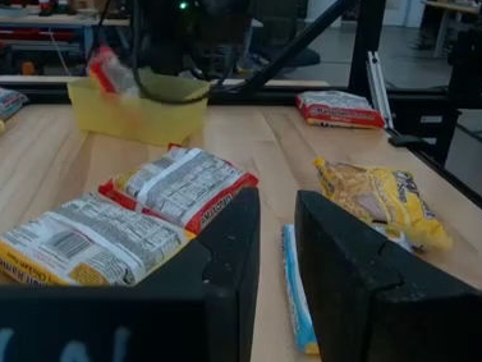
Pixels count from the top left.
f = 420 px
Q: How much further along its pointing direction must the tool tip go to reach the level of the red-edged Maruchan packet at 182,187, in mm? Return JSON.
A: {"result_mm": 276}
Q: distance left right from fingers to the red-edged Maruchan packet at 182,187, in mm? Return JSON. Count right as positive.
A: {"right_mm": -75}
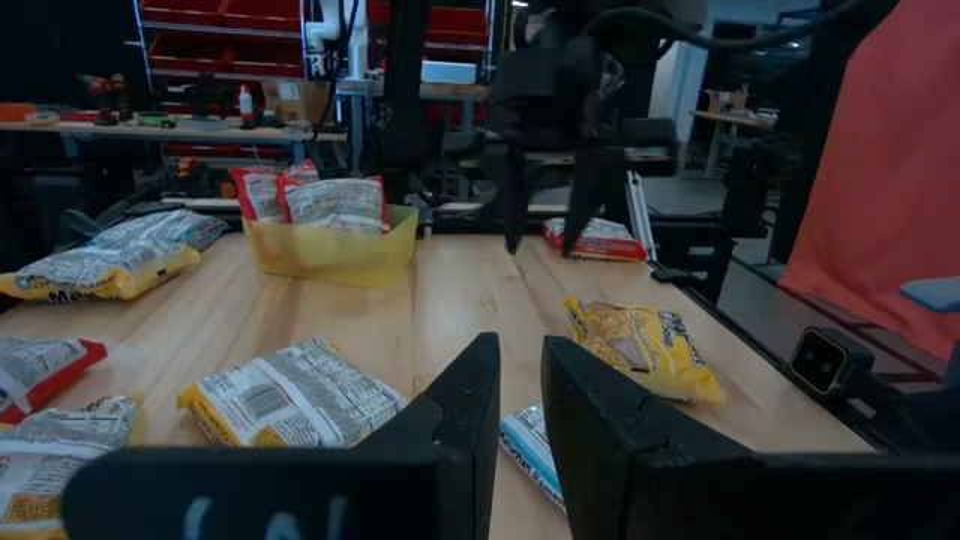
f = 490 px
Q: How much further along its pointing direction must the tool tip go to reach the level of the red-edged packet at 45,365, in mm? Return JSON.
A: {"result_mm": 204}
Q: distance left right from fingers to the red-edged packet at 45,365, in mm? Return JSON. Positive means right.
A: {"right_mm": -325}
